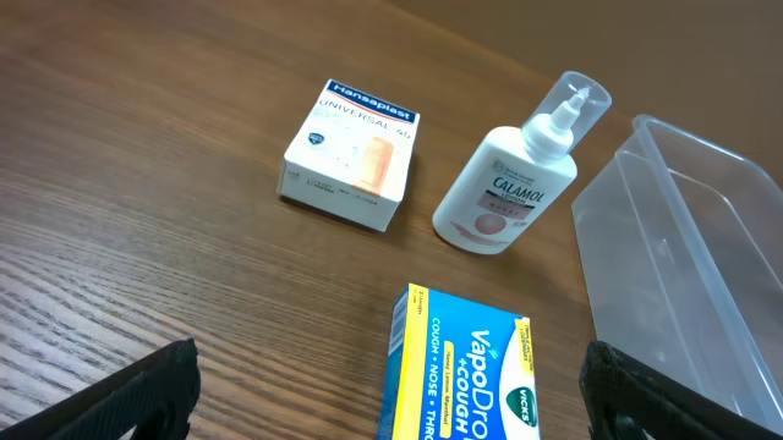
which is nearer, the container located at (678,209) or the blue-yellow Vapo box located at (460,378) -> The blue-yellow Vapo box.
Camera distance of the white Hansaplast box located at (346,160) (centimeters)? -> 26.3 centimeters.
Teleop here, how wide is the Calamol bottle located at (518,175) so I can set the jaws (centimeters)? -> 5.9 centimeters.
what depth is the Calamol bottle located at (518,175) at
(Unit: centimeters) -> 23.9 centimeters.
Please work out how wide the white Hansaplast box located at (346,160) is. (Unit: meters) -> 0.078 meters.
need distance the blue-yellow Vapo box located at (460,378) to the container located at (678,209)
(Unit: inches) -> 6.9 inches.
